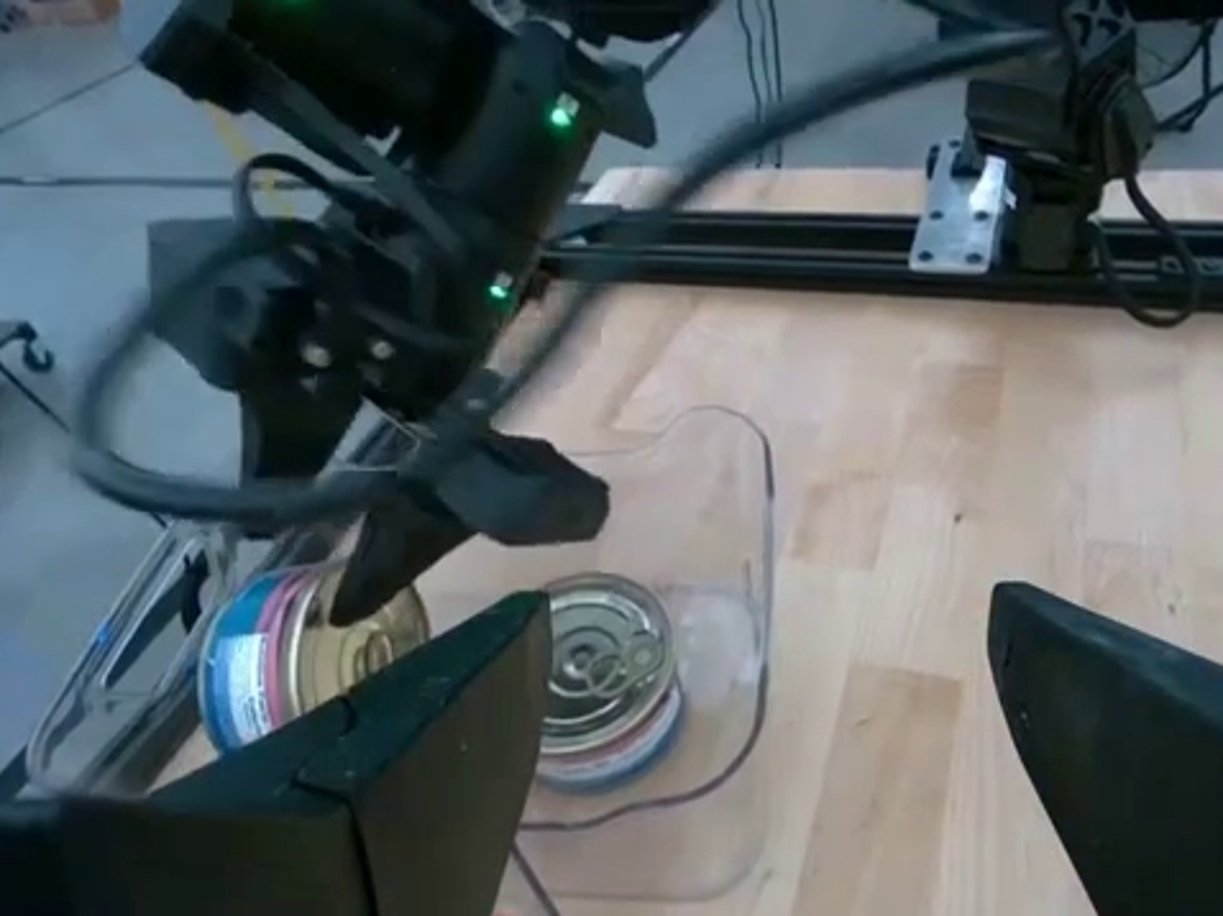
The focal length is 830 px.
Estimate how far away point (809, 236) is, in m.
0.598
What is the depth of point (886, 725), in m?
0.344
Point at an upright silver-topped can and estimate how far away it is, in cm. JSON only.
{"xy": [607, 671], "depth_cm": 34.8}
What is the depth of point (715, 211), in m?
0.642
